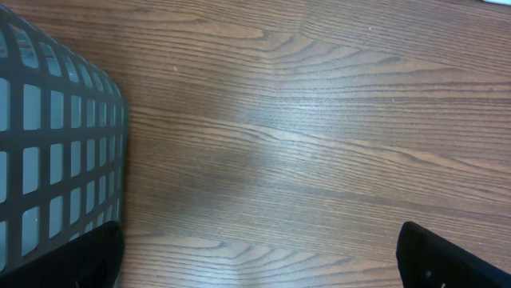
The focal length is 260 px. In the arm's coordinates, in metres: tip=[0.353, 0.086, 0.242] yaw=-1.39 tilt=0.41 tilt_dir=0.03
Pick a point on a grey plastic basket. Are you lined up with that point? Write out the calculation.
Grey plastic basket: at (65, 105)
Going straight down, the gripper lands at: (243, 160)
Offset right in the image ≈ -0.126 m
Offset up in the image ≈ 0.056 m
Image right, in the arm's axes = (cos(yaw), sin(yaw)) = (cos(-1.39), sin(-1.39)) = (0.180, -0.984)
Image up, in the arm's axes = (-sin(yaw), cos(yaw)) = (0.984, 0.180)
Move = offset right × image right + offset up × image up = -0.126 × (0.180, -0.984) + 0.056 × (0.984, 0.180) = (0.032, 0.134) m
Target = tip + move = (0.353, 0.086) + (0.032, 0.134) = (0.385, 0.220) m
Length of the move = √(0.032² + 0.134²) = 0.138 m
Lined up (within 0.02 m)? 0.138 ≥ 0.02, so no
